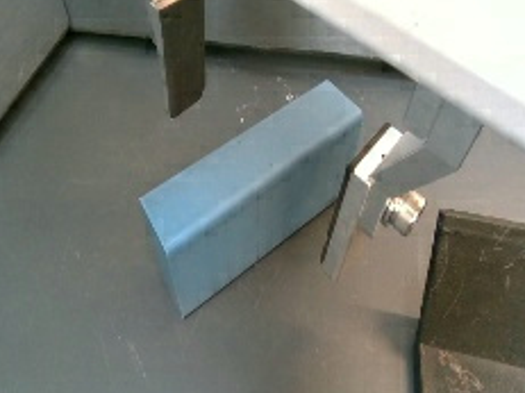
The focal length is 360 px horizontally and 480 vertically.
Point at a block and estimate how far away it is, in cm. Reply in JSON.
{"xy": [221, 214], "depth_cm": 13.8}
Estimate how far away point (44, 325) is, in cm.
16.3
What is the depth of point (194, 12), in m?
0.13
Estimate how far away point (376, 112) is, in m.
0.22
